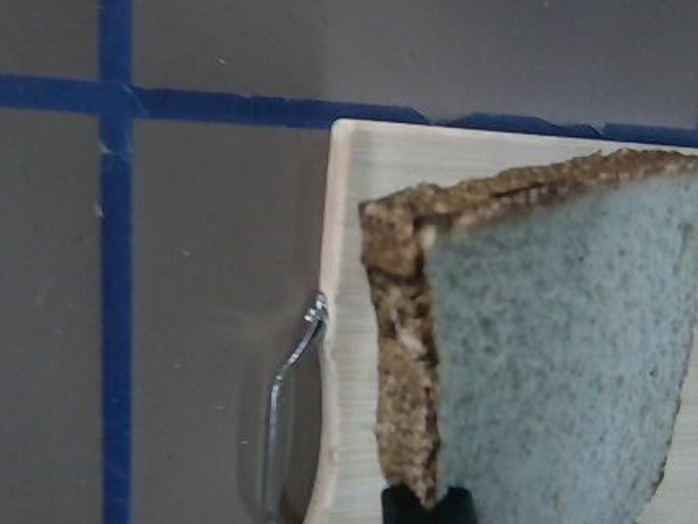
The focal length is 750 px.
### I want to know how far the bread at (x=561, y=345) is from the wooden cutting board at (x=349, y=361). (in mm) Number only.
118

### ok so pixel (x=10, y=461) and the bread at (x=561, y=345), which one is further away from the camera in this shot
pixel (x=10, y=461)

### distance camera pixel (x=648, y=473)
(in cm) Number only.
19.7

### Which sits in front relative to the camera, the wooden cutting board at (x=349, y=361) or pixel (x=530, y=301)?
pixel (x=530, y=301)

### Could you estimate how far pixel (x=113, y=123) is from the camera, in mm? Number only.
238

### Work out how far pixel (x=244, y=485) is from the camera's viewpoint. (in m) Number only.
0.283

